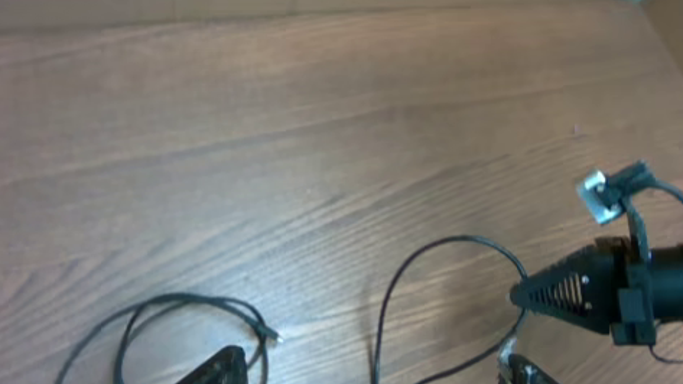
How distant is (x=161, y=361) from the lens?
430 mm

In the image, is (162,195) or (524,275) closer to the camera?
(162,195)

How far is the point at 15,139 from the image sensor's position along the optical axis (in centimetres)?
47.1

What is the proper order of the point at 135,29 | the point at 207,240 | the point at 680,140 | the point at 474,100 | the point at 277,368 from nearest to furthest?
the point at 277,368 → the point at 207,240 → the point at 135,29 → the point at 474,100 → the point at 680,140

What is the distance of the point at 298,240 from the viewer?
51.2 cm

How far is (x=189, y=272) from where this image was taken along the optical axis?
0.47 m

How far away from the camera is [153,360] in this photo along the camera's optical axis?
0.43m

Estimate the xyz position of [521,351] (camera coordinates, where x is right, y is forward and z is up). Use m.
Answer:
(0.215, 0.537, -0.190)

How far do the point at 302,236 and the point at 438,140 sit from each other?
232 millimetres

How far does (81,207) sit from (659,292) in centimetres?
50.6

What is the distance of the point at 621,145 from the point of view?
2.403 ft

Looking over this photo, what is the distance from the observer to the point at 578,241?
0.63m

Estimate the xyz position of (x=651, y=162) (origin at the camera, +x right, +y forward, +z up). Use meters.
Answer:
(0.516, 0.738, 0.050)

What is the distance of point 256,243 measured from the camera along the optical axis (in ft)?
1.63

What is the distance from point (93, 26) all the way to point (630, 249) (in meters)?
0.58

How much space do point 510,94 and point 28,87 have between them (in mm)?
605

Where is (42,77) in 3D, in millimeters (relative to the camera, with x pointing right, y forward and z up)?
(-302, 503, 116)

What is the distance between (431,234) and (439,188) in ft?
0.22

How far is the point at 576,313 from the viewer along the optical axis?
0.36 m

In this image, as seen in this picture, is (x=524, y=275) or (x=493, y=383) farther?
(x=524, y=275)

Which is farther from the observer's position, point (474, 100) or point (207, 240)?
point (474, 100)

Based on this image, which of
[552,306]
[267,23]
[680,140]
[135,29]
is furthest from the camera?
[680,140]
